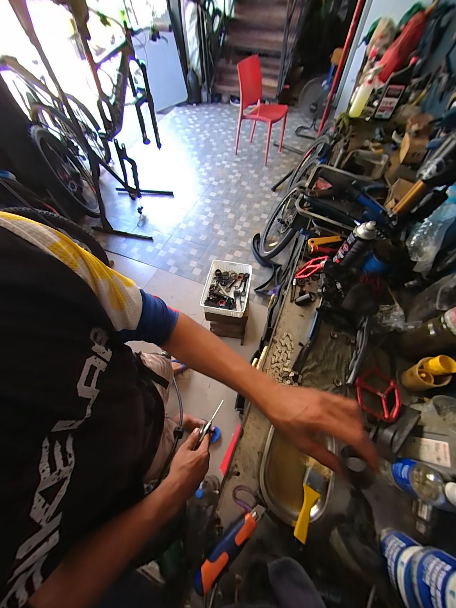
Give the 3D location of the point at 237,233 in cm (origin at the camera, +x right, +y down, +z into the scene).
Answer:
(10.3, -72.1, 206.8)

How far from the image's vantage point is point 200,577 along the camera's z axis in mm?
372

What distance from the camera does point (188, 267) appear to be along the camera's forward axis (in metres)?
1.819

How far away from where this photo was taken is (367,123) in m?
1.295

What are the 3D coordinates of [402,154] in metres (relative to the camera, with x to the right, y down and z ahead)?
(0.919, -0.788, 1.057)

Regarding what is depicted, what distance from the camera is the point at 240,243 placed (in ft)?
6.487

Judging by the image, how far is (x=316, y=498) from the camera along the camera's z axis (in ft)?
1.374

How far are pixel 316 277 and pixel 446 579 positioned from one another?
657mm

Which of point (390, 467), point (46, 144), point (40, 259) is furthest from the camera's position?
point (46, 144)

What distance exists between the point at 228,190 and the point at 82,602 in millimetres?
2738

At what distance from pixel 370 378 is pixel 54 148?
2.888 metres

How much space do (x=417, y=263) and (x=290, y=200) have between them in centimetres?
145.0

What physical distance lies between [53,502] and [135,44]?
2729 millimetres

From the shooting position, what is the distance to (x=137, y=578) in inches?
27.79

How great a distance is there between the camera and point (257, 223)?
2.090 metres

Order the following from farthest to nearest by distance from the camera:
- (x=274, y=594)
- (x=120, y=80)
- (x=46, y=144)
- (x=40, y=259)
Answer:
(x=46, y=144) > (x=120, y=80) > (x=274, y=594) > (x=40, y=259)

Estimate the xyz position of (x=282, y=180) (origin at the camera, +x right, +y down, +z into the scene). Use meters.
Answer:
(0.647, -1.484, 2.406)

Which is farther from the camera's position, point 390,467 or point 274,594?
point 390,467

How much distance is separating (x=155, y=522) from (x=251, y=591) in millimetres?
196

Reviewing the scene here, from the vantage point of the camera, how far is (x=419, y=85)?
1.334 m

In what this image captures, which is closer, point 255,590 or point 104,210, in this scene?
point 255,590

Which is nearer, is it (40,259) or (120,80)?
(40,259)

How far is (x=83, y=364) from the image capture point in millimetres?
227
